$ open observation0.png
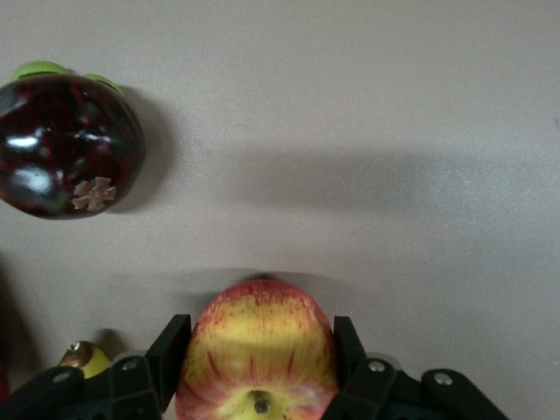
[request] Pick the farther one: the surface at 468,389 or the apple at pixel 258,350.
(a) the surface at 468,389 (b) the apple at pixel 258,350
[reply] (b)
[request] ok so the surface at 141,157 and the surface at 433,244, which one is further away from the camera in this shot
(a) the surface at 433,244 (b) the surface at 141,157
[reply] (a)
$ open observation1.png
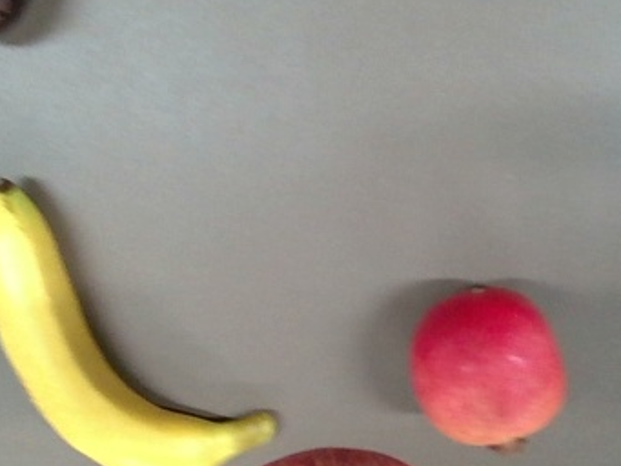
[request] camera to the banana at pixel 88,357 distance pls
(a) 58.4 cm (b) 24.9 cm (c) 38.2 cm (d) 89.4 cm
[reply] (c)
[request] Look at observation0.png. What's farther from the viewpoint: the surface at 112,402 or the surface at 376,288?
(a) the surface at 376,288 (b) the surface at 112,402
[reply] (a)
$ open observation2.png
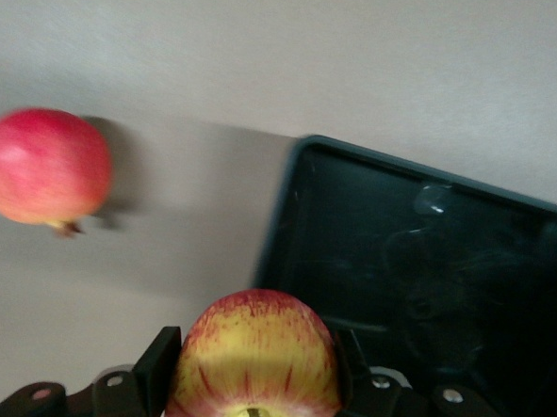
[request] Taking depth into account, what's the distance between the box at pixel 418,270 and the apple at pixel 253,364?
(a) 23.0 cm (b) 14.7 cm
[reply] (a)
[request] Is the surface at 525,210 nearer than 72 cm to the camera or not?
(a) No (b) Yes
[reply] (b)
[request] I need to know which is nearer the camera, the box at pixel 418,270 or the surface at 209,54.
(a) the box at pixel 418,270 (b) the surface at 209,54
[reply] (b)
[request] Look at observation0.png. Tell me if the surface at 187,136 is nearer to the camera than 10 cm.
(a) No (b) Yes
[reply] (a)
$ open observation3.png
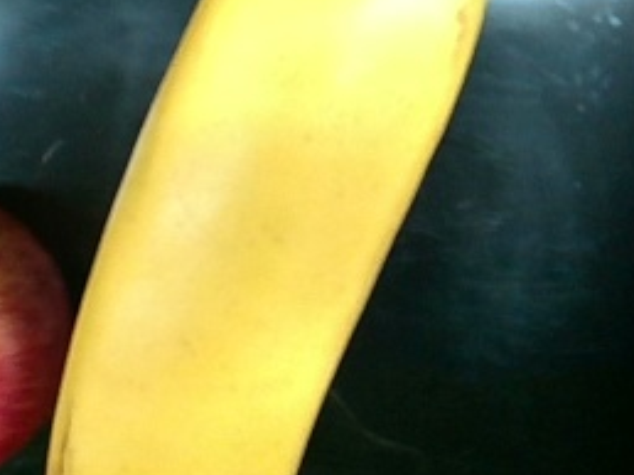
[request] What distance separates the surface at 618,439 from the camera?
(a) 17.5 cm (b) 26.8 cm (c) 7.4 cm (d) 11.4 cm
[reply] (b)
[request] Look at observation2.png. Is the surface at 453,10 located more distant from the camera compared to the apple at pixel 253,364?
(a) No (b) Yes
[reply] (b)
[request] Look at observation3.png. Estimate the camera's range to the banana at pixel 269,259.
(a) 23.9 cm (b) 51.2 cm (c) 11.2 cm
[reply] (c)
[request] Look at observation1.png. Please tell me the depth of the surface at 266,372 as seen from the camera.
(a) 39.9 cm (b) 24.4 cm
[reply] (a)
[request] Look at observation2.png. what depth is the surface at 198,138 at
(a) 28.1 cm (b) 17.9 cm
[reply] (a)
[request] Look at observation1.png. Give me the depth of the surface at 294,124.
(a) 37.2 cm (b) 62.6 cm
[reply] (a)
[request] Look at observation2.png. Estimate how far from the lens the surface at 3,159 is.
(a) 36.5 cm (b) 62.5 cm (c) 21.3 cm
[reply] (c)
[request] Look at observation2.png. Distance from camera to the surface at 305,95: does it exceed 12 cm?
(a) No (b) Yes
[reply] (b)
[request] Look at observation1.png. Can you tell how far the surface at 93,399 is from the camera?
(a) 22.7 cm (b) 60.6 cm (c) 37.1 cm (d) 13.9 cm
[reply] (c)
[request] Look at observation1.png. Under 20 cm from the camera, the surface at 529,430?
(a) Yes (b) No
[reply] (b)
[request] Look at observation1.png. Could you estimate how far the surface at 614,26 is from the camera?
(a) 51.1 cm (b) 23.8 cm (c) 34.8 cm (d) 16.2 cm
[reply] (c)
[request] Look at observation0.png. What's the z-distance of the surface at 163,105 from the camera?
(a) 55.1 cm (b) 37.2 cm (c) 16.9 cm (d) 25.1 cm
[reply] (c)
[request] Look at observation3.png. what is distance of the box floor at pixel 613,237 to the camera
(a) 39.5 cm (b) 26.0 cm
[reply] (b)
